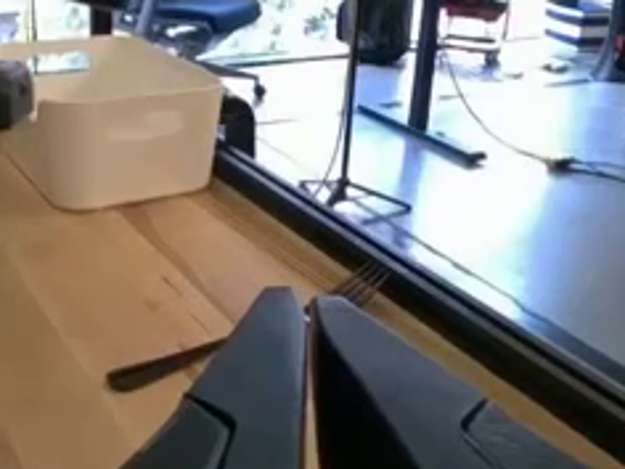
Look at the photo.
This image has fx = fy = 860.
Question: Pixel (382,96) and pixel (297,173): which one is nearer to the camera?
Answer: Pixel (297,173) is closer to the camera.

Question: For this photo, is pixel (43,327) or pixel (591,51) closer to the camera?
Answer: Pixel (43,327), I think.

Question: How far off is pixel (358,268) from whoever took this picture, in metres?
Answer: It's 0.53 m away.

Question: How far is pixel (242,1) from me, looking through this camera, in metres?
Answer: Looks like 3.60 m.

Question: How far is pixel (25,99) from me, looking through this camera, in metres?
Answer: Roughly 0.31 m from the viewpoint.

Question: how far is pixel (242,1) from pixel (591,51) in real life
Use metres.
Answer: Around 2.34 m.

